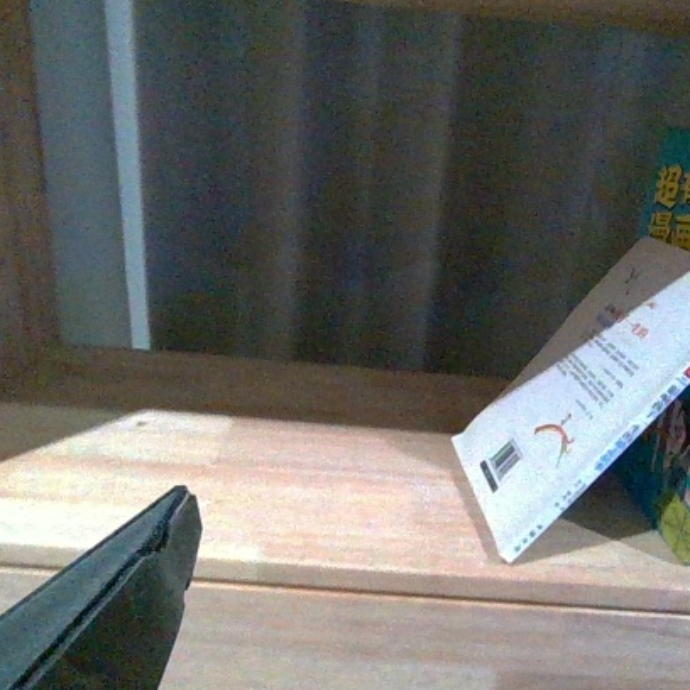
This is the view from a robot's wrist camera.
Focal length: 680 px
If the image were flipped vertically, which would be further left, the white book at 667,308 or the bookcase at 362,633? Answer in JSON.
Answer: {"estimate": "the bookcase"}
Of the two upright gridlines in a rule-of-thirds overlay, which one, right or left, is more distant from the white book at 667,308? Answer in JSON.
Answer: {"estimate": "left"}
